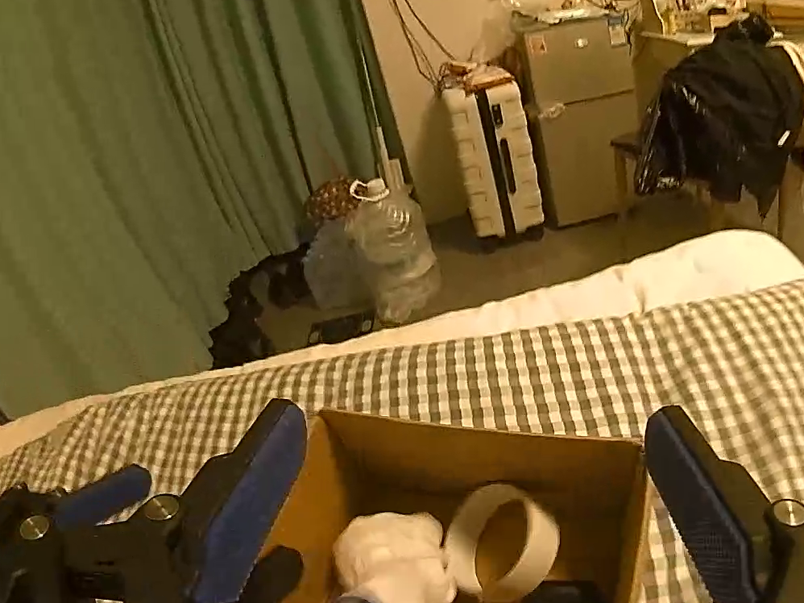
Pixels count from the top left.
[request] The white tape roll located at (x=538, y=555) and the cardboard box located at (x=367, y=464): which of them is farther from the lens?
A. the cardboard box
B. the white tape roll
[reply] A.
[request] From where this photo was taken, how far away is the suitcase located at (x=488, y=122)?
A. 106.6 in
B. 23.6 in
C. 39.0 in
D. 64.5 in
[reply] D.
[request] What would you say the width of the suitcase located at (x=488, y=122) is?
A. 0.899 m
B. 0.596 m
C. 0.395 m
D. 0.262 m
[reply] D.
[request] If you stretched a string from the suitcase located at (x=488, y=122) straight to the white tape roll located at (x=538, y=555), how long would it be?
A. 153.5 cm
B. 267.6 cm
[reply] A.
